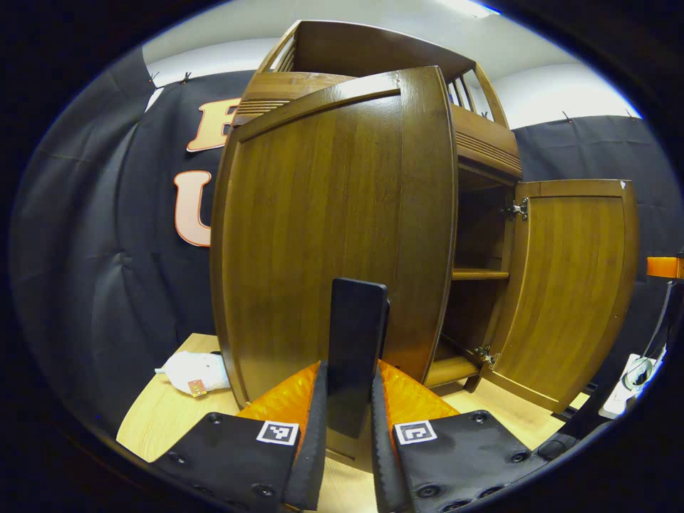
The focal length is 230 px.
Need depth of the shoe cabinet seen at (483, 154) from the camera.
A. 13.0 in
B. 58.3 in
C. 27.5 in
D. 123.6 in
A
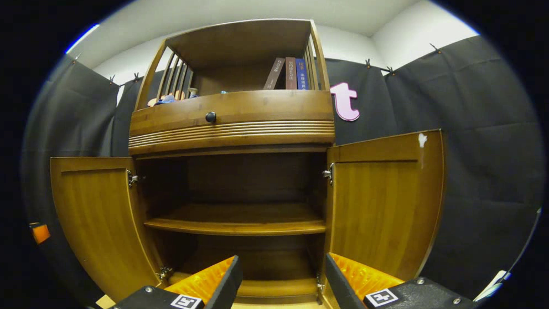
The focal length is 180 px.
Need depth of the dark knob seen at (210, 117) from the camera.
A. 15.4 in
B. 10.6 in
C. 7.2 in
A
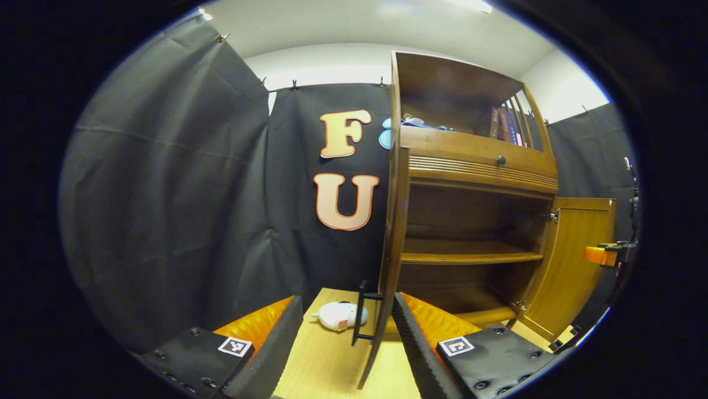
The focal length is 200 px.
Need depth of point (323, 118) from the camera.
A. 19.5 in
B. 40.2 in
B
